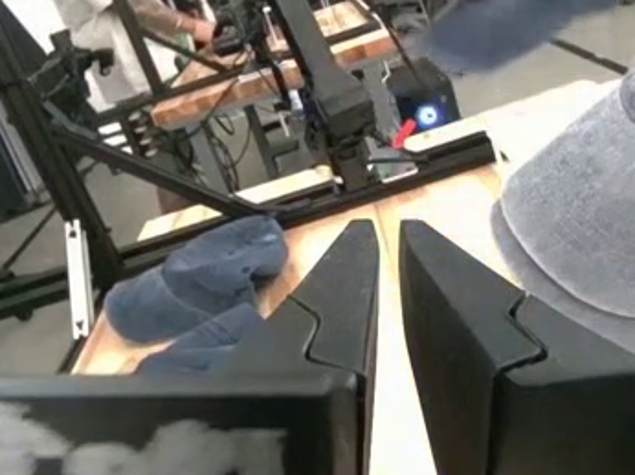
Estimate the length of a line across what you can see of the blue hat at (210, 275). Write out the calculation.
Physical size: about 21.4 cm
Opposite edges: (109, 318), (285, 244)
Apparent size = sqrt((285 - 109)^2 + (318 - 244)^2) = 191 px
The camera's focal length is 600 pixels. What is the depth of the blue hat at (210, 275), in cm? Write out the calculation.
Distance from the camera = focal length * physical size / apparent size = 600 * 21.4 / 191 = 67.2 cm
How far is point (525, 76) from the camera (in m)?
3.298
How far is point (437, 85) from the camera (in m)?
2.350
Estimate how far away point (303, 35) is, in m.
0.760
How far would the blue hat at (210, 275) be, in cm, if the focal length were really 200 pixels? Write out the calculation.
Distance from the camera = focal length * physical size / apparent size = 200 * 21.4 / 191 = 22.4 cm
